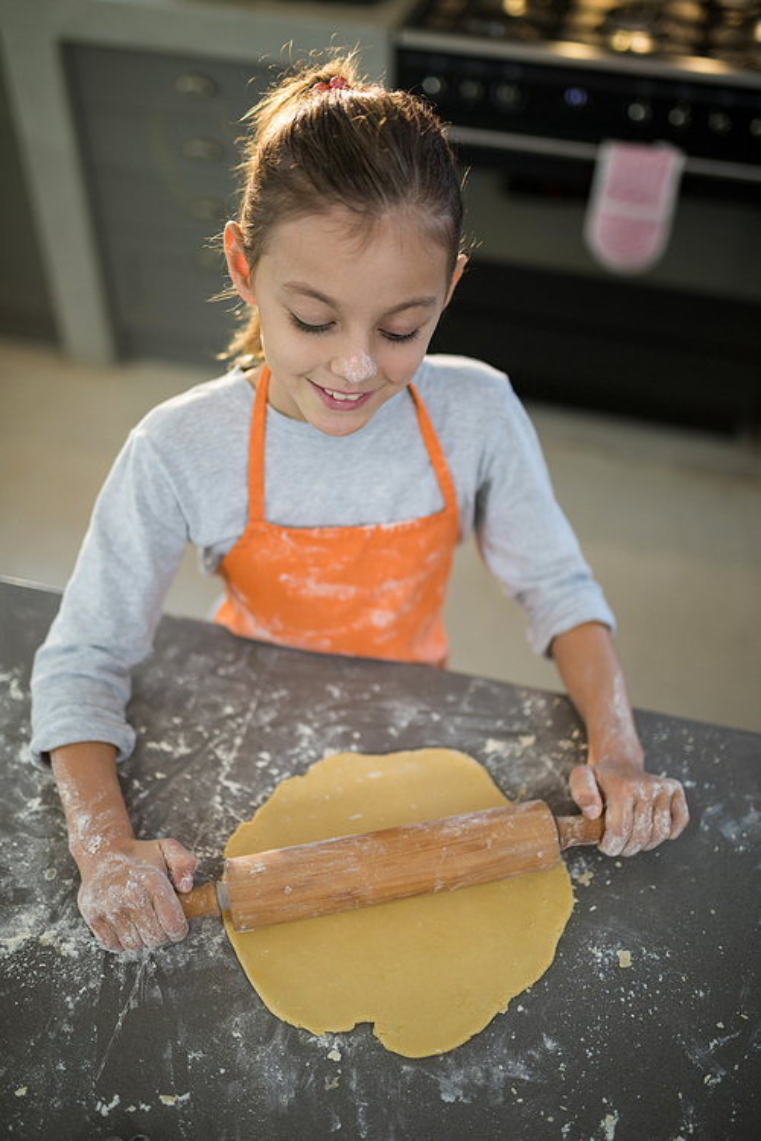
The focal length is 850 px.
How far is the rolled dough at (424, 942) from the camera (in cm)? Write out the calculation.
Edge pixels: (224, 916), (571, 914)
Actual size ≈ 32.4 cm
Size in the image = √((571 - 224)² + (916 - 914)²) = 347 px
Depth = focal length × actual size / size in the image = 850 × 32.4 / 347 = 79.4 cm
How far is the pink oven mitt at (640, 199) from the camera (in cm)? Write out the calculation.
Edge pixels: (644, 144), (618, 272)
Actual size ≈ 34.3 cm
Size in the image = √((644 - 618)² + (272 - 144)²) = 131 px
Depth = focal length × actual size / size in the image = 850 × 34.3 / 131 = 222.6 cm
